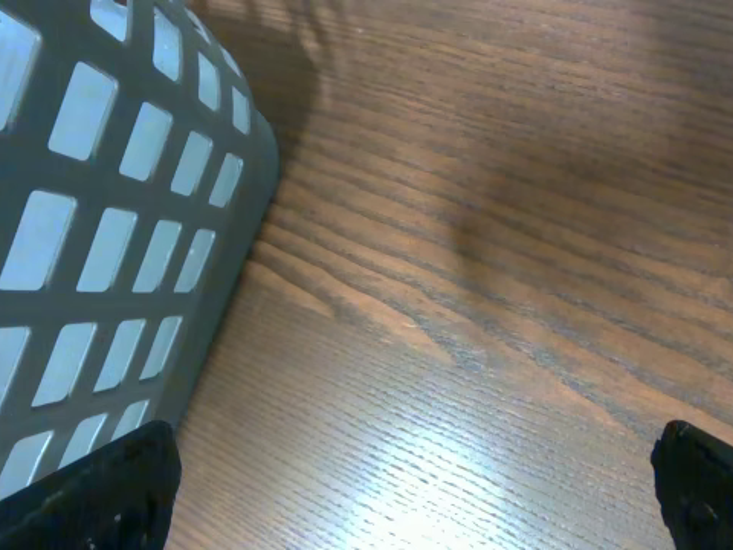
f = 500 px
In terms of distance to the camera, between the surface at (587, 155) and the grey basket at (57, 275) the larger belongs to the surface at (587, 155).
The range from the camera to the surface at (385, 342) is 21.8 cm.
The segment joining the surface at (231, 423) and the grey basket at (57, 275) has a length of 12.8 cm.
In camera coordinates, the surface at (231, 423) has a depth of 23.8 cm.
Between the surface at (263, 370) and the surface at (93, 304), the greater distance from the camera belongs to the surface at (263, 370).
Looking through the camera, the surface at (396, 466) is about 21.2 cm away.
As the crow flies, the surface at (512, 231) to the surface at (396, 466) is 11.2 cm.
